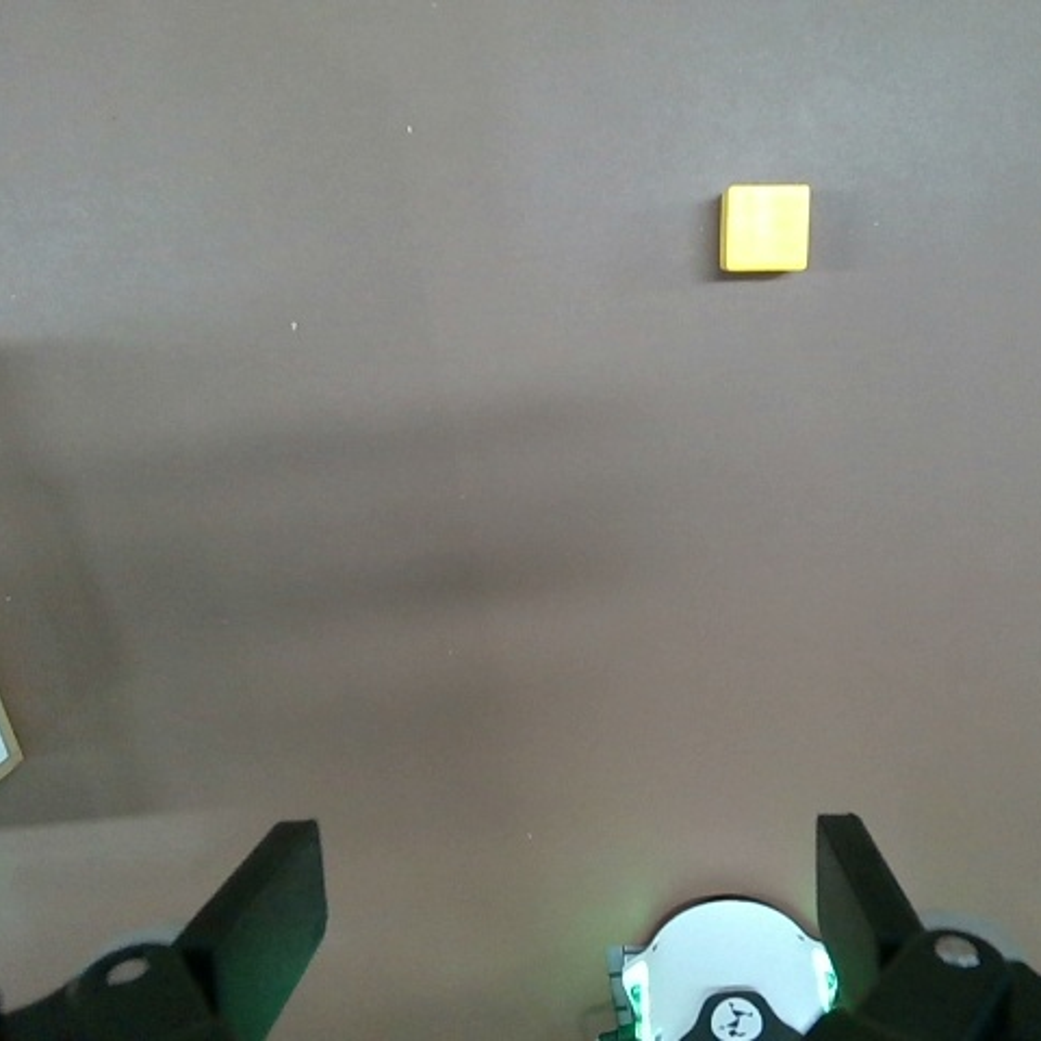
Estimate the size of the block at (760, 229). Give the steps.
Physical size ~ 5.6 cm
Edge pixels: (718, 229), (810, 229)
Size in pixels = 810 - 718 = 92 px
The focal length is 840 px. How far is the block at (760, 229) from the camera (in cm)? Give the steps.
Distance = focal length * physical size / size in pixels = 840 * 5.6 / 92 = 51.1 cm
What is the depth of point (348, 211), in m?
0.55
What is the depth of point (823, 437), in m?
0.59
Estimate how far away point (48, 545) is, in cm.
63.2
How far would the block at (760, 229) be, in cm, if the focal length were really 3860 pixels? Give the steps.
Distance = focal length * physical size / size in pixels = 3860 * 5.6 / 92 = 235.0 cm
